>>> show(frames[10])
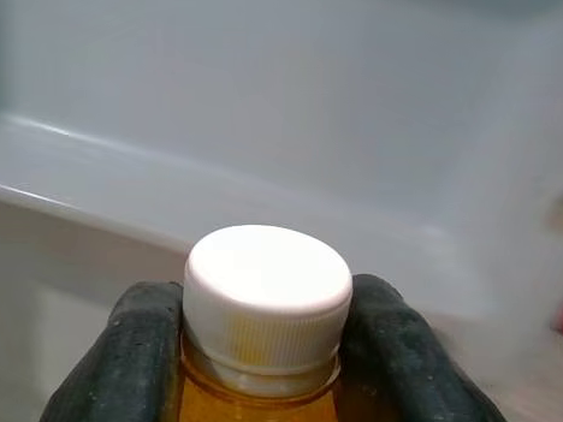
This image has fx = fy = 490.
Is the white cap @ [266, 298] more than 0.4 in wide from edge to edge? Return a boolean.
true

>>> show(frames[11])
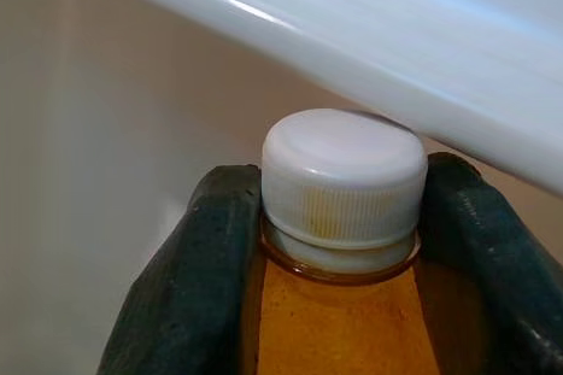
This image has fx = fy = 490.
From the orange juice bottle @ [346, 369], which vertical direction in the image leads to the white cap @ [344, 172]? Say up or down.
up

